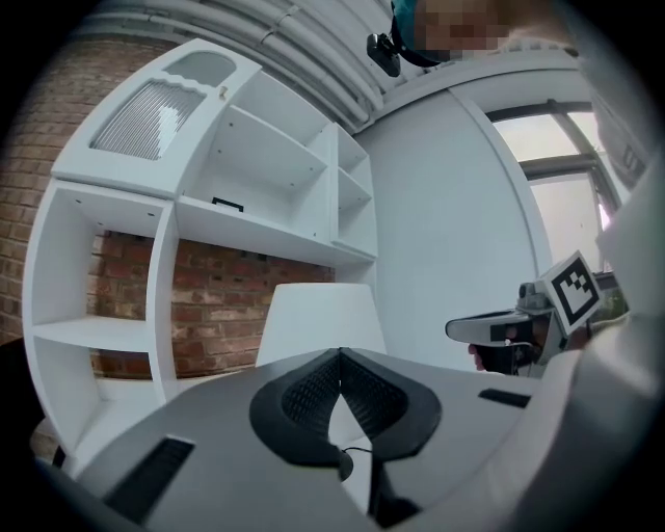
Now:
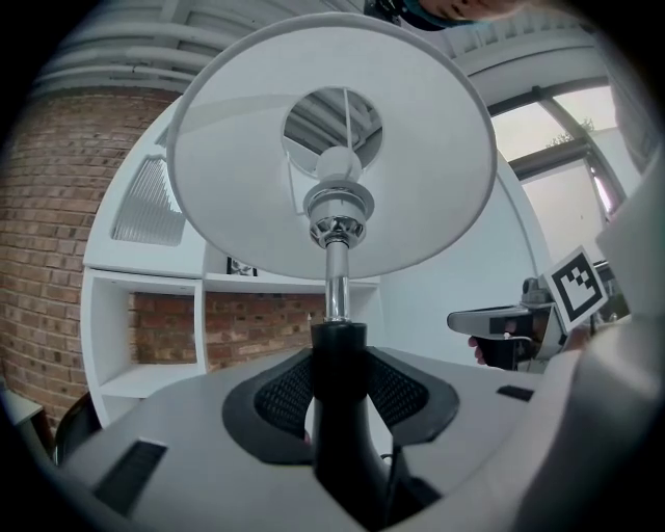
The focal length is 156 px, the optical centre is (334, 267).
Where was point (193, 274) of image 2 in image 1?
[165, 193]
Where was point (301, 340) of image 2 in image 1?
hidden
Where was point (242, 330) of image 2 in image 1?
[217, 292]
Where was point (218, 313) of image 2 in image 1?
[192, 268]
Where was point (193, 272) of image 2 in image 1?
[166, 190]
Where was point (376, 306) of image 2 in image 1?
[371, 284]
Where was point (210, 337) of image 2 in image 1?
[179, 295]
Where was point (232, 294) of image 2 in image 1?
[211, 247]
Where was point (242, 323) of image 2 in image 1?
[218, 284]
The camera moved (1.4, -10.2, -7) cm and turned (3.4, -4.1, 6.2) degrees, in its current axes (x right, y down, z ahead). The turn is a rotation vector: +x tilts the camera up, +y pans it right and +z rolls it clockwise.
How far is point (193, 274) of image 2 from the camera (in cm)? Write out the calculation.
In image 1: (165, 193)
Lens distortion: too large to triangulate
Depth by eye ≈ 26.5 cm
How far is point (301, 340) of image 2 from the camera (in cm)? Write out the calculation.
In image 1: hidden, so can't triangulate
Depth by eye ≈ 73.0 cm
